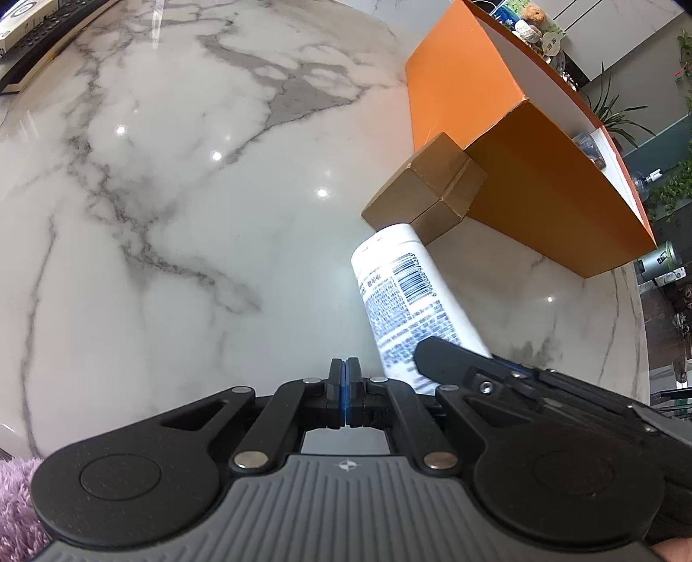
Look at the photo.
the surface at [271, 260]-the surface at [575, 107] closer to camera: the surface at [271, 260]
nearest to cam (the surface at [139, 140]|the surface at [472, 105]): the surface at [139, 140]
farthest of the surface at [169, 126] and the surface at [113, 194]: the surface at [169, 126]
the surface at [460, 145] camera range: 194 mm
